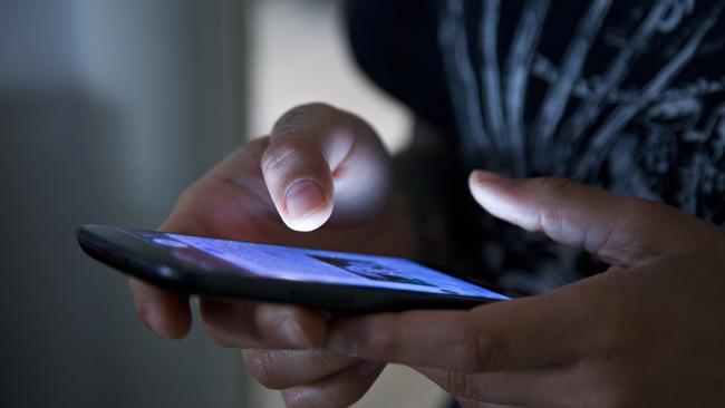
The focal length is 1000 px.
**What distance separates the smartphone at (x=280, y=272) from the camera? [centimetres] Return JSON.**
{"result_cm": 26.7}

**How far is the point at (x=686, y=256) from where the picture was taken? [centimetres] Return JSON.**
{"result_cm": 29.5}

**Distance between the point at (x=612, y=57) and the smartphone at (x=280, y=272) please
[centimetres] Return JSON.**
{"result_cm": 19.1}

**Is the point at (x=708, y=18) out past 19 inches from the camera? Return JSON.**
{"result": false}

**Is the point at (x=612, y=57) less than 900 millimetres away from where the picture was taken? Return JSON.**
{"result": true}

